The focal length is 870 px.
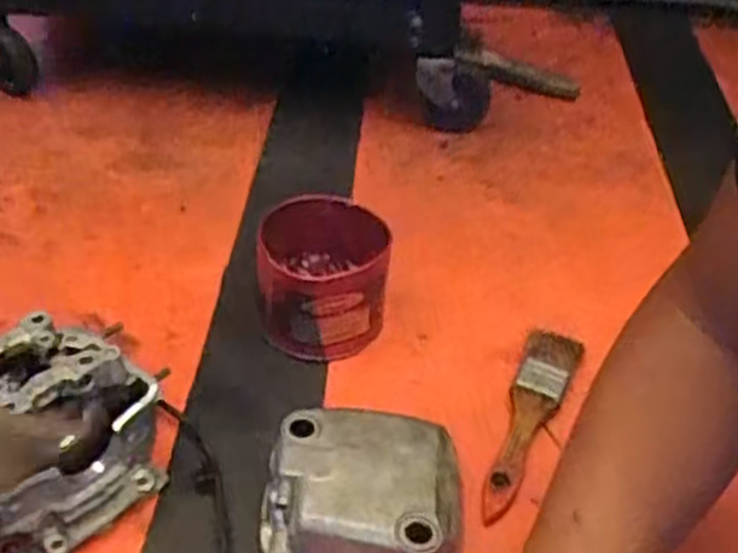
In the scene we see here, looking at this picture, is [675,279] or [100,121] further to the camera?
[100,121]

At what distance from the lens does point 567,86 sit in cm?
110.5

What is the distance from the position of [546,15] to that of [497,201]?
483 mm

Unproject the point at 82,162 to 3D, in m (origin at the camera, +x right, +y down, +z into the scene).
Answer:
(-0.281, -0.112, 0.843)

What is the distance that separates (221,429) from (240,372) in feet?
0.147

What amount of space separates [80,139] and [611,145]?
56.2 cm

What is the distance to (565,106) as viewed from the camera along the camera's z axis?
1036mm

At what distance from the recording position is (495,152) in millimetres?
912

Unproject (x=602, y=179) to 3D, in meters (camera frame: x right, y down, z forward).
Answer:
(0.235, -0.098, 0.899)

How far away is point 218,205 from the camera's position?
847 mm

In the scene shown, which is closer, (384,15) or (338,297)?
(338,297)

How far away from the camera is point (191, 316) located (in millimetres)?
691

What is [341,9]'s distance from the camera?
0.881m

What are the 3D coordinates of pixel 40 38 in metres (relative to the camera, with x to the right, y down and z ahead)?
(-0.422, -0.307, 1.101)

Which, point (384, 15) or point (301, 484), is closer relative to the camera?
point (301, 484)

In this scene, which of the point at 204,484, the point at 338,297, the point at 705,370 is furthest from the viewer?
the point at 338,297

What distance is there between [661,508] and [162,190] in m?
0.559

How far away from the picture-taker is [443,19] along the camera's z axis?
96.7 cm

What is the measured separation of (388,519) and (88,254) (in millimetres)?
398

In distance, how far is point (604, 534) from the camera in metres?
0.439

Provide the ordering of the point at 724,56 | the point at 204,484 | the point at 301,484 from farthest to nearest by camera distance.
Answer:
the point at 724,56
the point at 204,484
the point at 301,484

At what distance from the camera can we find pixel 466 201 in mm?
838

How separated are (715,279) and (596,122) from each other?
597mm
